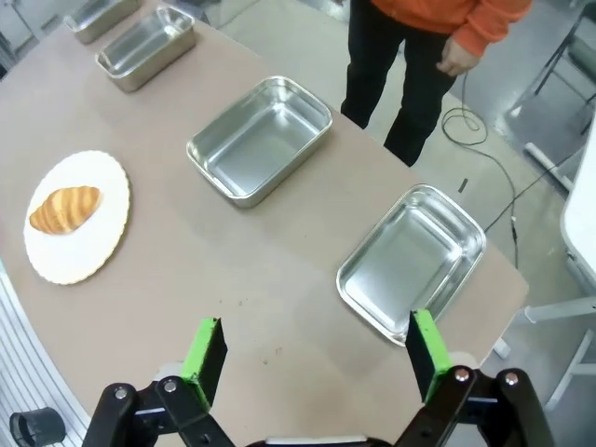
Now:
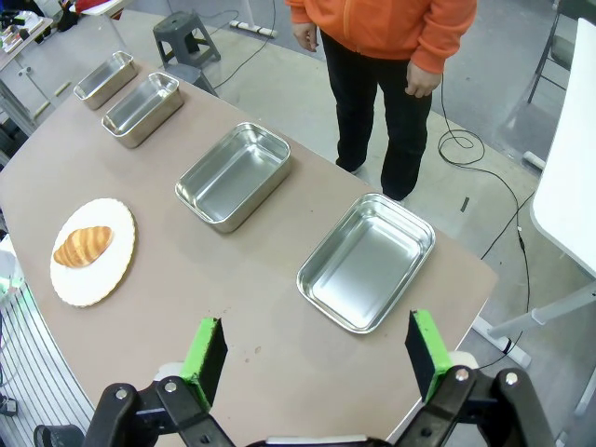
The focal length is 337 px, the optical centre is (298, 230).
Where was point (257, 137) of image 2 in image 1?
[287, 95]
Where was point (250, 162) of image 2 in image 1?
[274, 124]
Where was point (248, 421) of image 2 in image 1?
[263, 429]
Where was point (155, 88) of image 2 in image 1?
[162, 25]
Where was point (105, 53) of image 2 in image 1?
out of view
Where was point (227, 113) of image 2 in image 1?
[249, 62]
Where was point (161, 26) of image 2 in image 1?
out of view
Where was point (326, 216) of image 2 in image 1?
[364, 201]
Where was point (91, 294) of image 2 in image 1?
[74, 270]
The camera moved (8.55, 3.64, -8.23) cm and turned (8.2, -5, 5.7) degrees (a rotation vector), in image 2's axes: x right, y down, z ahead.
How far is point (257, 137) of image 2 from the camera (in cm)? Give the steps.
Match in image 1: (287, 95)
Lens distortion: too large to triangulate
Depth ≈ 58.5 cm
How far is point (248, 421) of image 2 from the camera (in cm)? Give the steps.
Match in image 1: (263, 429)
Lens distortion: too large to triangulate
Depth ≈ 41.6 cm
